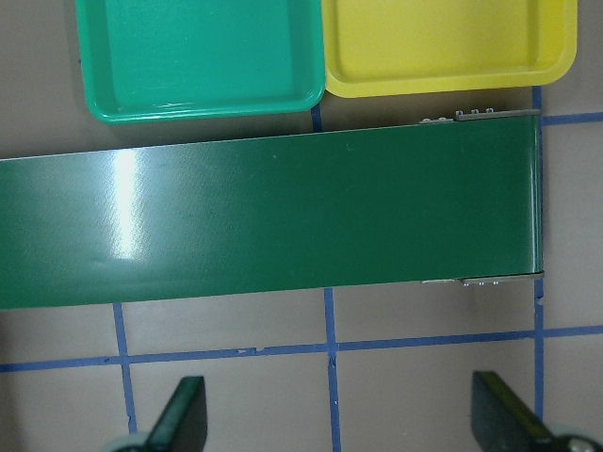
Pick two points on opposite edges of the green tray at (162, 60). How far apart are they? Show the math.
Real size ~ 25.0 cm
Edge pixels: (82, 61), (323, 61)
Size in pixels = 323 - 82 = 241 px
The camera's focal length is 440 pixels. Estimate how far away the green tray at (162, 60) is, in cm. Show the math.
Depth = focal length * real size / size in pixels = 440 * 25.0 / 241 = 45.6 cm
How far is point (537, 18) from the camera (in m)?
0.45
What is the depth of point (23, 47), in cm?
47.4
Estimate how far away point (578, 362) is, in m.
0.51
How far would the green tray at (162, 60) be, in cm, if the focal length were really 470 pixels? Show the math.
Depth = focal length * real size / size in pixels = 470 * 25.0 / 241 = 48.8 cm
